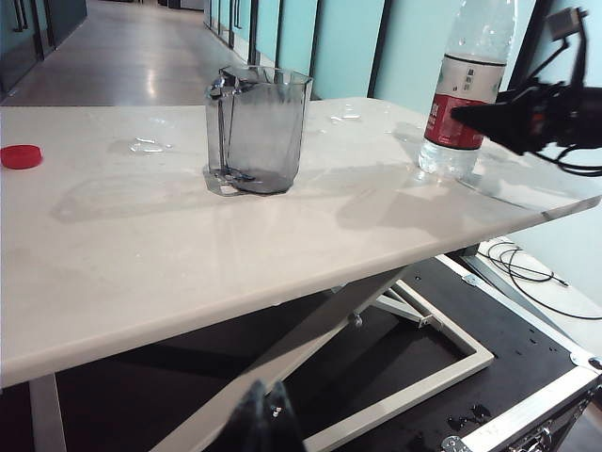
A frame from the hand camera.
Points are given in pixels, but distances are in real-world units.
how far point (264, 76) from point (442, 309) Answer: 55.8 centimetres
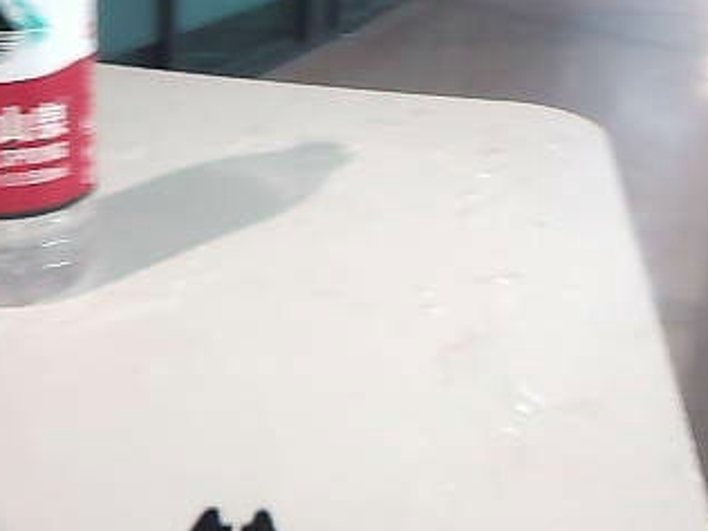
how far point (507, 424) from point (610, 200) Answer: 21.4 centimetres
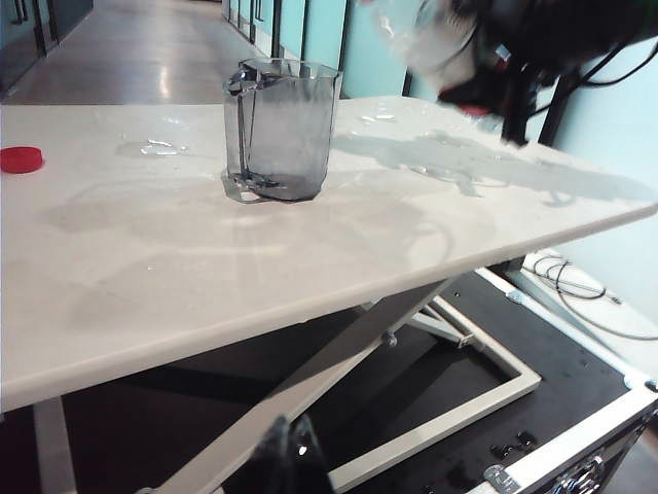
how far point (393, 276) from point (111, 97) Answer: 344.9 centimetres
